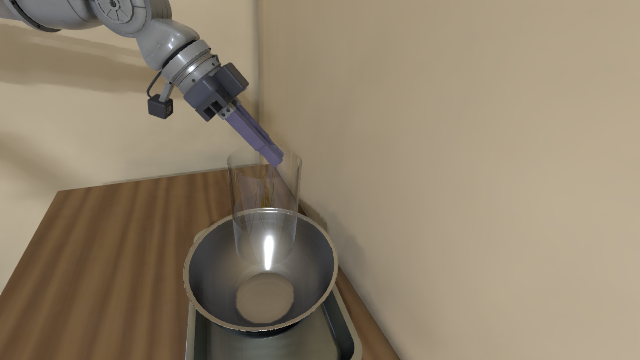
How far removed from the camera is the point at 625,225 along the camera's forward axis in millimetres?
185

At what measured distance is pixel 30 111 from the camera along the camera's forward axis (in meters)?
0.74

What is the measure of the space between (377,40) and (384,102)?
92 millimetres

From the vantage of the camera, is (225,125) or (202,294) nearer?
(202,294)

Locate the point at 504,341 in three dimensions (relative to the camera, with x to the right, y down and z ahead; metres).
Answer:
(0.203, 0.178, 0.278)

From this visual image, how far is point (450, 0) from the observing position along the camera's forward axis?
0.898 ft

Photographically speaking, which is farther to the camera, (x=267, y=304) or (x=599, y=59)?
(x=267, y=304)

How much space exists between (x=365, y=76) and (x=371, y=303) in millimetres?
430

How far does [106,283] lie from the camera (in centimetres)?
50.0

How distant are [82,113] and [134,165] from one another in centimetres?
22.2

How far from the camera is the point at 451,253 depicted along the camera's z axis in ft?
1.05

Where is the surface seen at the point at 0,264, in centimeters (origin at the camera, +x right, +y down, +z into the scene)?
(-116.6, 30.8, 92.1)

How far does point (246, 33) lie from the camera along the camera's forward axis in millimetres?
884

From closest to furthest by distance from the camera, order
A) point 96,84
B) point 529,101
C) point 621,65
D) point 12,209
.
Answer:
point 621,65
point 529,101
point 96,84
point 12,209

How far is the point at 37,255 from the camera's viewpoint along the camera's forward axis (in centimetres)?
53.4

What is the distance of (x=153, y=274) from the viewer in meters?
0.53

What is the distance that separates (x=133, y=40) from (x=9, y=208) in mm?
707

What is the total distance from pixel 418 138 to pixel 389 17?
17.6 cm

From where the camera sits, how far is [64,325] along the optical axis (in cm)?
43.0

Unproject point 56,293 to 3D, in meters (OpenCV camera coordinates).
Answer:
(-0.494, 0.213, 0.473)

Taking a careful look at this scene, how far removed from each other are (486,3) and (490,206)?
201 millimetres

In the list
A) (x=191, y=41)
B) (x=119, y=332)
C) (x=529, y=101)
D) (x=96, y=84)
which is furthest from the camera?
(x=96, y=84)

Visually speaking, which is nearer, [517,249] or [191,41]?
[517,249]
